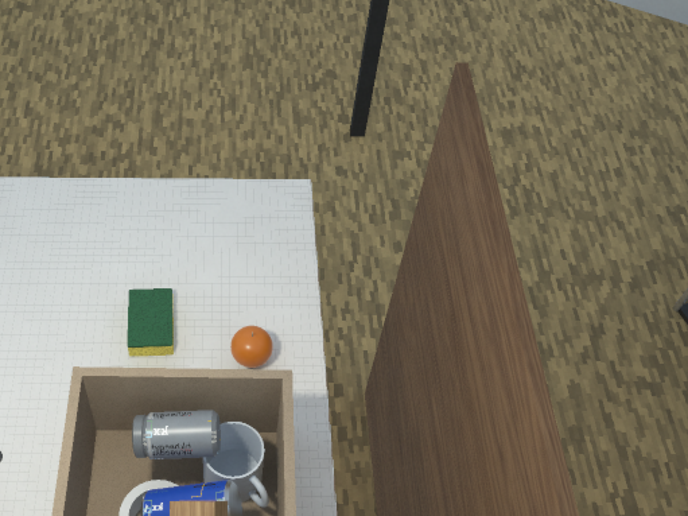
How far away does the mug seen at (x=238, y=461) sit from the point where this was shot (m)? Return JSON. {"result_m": 1.3}
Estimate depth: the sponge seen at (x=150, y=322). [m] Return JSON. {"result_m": 1.4}
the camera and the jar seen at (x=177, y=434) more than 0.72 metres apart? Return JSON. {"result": true}
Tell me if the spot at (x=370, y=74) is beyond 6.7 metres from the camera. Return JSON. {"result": false}
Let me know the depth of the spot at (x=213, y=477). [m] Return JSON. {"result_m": 1.2}
